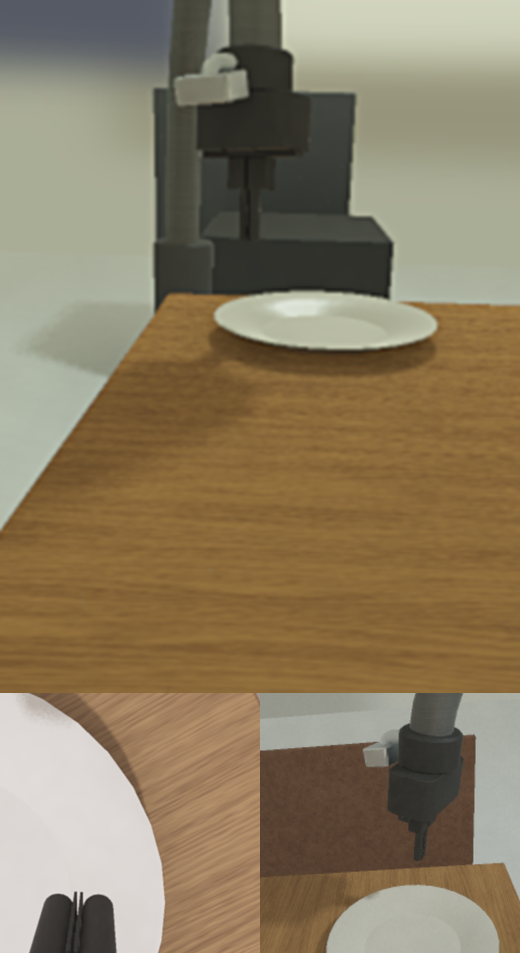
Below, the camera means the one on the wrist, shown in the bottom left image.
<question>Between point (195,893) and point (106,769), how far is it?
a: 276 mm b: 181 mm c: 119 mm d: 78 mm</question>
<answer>d</answer>
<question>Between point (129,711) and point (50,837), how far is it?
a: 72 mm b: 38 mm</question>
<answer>a</answer>
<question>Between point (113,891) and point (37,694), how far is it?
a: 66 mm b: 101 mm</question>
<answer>b</answer>
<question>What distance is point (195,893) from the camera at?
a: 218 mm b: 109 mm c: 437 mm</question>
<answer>a</answer>
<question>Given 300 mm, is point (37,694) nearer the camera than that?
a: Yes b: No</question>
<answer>a</answer>
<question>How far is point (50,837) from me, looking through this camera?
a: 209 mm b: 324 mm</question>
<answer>a</answer>
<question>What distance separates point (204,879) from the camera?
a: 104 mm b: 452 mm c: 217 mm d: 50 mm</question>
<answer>c</answer>
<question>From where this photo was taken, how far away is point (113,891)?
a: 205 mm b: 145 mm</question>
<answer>a</answer>
